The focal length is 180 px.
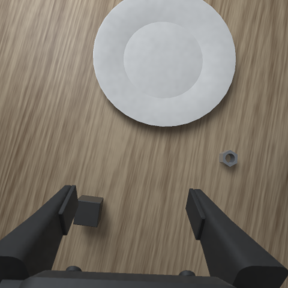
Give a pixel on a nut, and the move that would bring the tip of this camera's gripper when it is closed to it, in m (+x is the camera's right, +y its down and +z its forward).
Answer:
[232,158], offset (0.165, -0.007, 0.228)

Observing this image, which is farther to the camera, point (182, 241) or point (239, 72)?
point (239, 72)

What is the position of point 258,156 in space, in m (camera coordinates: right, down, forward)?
(0.209, 0.023, 0.351)

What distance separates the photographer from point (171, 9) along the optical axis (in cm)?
34.5

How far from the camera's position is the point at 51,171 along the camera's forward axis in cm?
31.4

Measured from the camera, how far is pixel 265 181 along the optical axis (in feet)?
1.144

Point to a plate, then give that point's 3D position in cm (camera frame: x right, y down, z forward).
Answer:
(164, 60), at (3.7, -15.6, 34.4)

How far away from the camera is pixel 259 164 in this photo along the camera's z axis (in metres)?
0.350

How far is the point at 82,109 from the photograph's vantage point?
32.7cm

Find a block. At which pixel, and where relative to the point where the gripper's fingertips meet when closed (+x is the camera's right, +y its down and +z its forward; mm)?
(88,211), offset (-79, 73, 167)

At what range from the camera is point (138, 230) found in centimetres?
32.1

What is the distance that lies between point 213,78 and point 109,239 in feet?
1.128

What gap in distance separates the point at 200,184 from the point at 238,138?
0.111 meters

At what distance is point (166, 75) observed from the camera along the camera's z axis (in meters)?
0.342

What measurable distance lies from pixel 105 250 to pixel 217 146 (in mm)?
274

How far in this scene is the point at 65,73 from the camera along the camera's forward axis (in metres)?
0.328

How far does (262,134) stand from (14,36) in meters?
0.500

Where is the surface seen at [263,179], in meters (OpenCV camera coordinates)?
(0.216, 0.065, 0.349)
